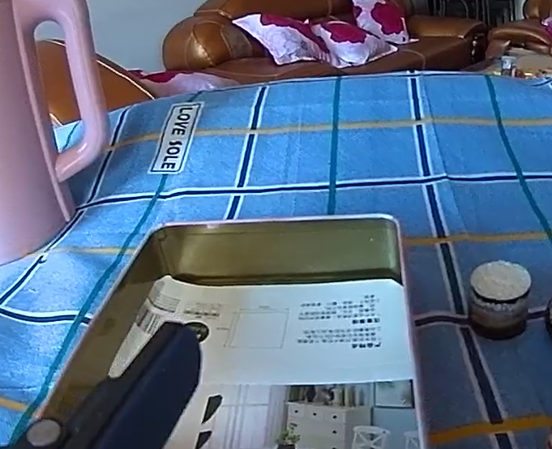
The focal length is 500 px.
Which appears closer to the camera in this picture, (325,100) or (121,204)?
(121,204)

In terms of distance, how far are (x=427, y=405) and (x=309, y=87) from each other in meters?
0.367

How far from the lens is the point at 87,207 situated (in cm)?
44.7

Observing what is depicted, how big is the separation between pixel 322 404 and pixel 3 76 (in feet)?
1.097

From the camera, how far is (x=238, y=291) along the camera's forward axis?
12.16 inches

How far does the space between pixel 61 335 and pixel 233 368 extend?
0.121m

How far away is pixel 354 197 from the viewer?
38.8 centimetres

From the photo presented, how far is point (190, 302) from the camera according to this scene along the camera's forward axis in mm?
305

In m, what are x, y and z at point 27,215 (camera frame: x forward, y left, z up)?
(0.386, 0.214, 0.003)

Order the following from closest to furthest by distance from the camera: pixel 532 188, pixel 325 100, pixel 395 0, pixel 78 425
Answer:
pixel 78 425
pixel 532 188
pixel 325 100
pixel 395 0

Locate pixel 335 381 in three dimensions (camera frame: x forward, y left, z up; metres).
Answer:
(0.234, -0.027, -0.077)

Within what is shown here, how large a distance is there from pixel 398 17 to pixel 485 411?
3280mm

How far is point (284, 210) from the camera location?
1.265 feet

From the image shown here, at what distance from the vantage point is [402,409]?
211 millimetres

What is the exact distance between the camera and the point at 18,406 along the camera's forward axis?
0.771 ft

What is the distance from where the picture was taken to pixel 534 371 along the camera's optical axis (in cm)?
21.2

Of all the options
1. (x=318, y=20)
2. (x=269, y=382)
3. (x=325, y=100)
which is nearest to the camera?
(x=269, y=382)

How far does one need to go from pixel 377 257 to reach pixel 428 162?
0.494 ft

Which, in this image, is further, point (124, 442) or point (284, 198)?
point (284, 198)

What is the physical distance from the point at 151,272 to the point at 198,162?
6.88 inches

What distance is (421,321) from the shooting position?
0.858ft

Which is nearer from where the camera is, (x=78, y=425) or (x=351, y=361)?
(x=78, y=425)

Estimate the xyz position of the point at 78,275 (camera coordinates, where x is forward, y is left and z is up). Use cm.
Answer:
(34.1, 14.6, -3.8)
